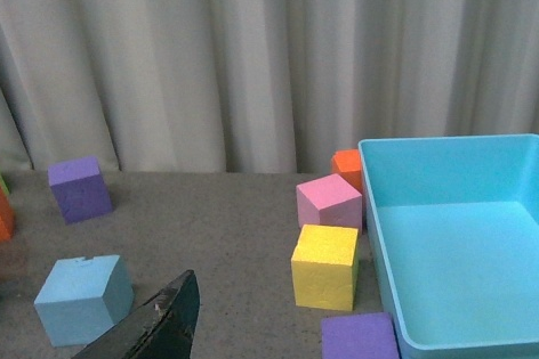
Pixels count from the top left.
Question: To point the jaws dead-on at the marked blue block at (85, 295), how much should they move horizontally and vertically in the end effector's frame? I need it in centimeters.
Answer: Shift 23.5 cm left and 22.0 cm down.

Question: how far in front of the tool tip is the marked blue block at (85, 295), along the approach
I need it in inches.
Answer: It's 8.7 in.

